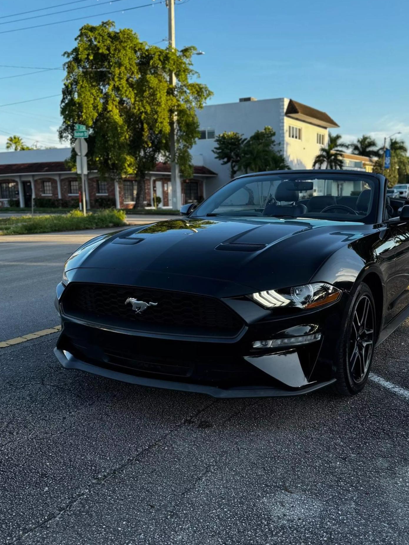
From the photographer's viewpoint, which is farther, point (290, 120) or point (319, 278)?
point (290, 120)

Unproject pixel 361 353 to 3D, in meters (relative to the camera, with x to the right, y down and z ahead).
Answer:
(0.94, 0.49, 3.44)

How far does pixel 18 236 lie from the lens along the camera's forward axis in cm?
1745

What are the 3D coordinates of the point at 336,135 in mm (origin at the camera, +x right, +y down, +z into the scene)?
(13406, -13814, 58311)

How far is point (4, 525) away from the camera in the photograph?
2.22 meters

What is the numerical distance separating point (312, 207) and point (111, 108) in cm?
3041

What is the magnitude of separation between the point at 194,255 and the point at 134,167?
3150 centimetres

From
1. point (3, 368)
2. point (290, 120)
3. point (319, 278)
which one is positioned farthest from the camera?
point (290, 120)

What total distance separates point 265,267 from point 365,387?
1238mm

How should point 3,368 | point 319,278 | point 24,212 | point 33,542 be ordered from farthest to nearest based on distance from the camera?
point 24,212 > point 3,368 > point 319,278 > point 33,542

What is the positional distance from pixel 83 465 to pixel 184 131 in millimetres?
34275

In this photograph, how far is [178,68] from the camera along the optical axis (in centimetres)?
3507

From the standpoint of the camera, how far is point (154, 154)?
36.7 meters

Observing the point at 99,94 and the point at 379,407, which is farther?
the point at 99,94

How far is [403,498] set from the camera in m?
2.37

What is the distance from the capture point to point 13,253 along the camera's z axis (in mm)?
12325

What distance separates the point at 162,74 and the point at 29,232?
19.6 m

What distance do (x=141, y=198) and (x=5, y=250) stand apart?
88.4 feet

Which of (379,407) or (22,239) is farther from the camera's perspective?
(22,239)

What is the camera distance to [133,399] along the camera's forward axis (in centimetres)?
345

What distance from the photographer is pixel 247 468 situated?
8.65ft

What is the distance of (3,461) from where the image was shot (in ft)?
9.01

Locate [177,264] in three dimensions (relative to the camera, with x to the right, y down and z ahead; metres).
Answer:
(-0.15, -0.04, 3.15)
